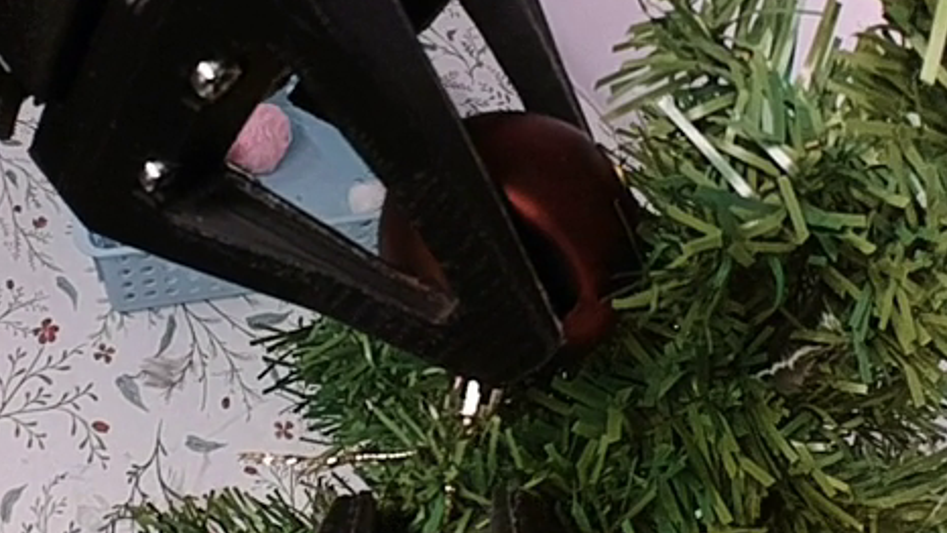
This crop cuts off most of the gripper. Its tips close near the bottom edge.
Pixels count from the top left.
In the wrist view, how should the gripper be shifted to sit in line with the dark red bauble at column 574, row 210? Reply in plain English.
Answer:
Adjust 2.2 cm to the right and 3.6 cm up.
Give the along-axis distance from the fingertip plane to the dark red bauble at column 574, row 210. Reply in plain English.
Answer:
Roughly 3.0 cm.
